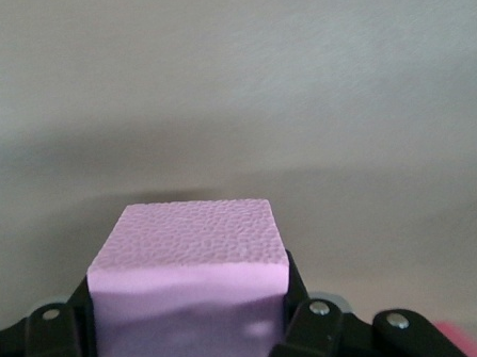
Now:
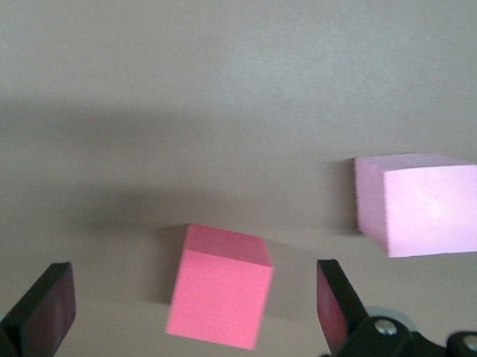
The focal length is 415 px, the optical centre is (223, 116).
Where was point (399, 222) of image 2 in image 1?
out of view
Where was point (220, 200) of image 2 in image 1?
[385, 291]
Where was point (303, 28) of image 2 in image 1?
[431, 52]
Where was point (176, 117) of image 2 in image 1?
[305, 204]
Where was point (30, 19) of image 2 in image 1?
[92, 134]
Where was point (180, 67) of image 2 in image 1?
[294, 142]
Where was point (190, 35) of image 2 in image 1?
[296, 99]
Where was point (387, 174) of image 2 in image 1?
out of view
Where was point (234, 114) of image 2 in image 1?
[375, 181]
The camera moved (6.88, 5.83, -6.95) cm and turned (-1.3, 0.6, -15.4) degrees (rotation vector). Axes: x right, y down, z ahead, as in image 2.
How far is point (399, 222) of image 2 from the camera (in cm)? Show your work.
In image 1: out of view, so can't triangulate
Depth by eye ≈ 26.8 cm
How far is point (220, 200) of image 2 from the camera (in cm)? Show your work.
In image 1: (385, 291)
Lens distortion: small
Corrected for the turn = (385, 291) rotated by (1.3, -0.6, 15.4) degrees = (328, 315)
Shift in y = 315 − 200 = 115 px
Pixels from centre = 315 − 116 = 199 px
Depth = (focal length × move down − pixels from centre × move ahead) ÷ shift = (415 × 5.83 − 199 × (-6.95)) ÷ 115 = (2419.45 − (-1383.05)) ÷ 115 = 3802.5 ÷ 115 = 33.1 cm
